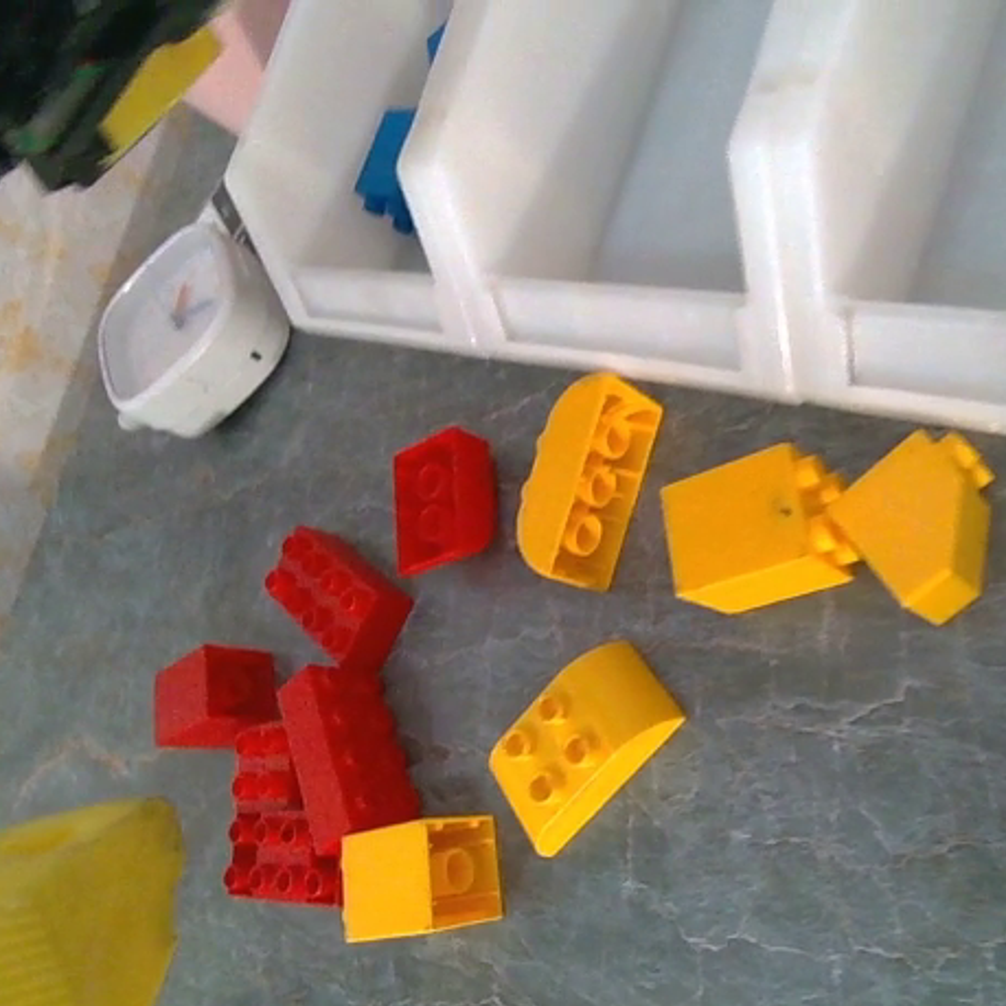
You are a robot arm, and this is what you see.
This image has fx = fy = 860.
more distant: the yellow brick at (x=424, y=875) or the blue lego at (x=375, y=185): The blue lego
the block at (x=606, y=713) grip opening: 3.6 cm
the yellow brick at (x=424, y=875) breadth: 3.1 cm
the yellow brick at (x=424, y=875) len: 4.8 cm
longest extent of the block at (x=606, y=713): 5.7 cm
camera-to-block at (x=606, y=713) distance: 24.7 cm
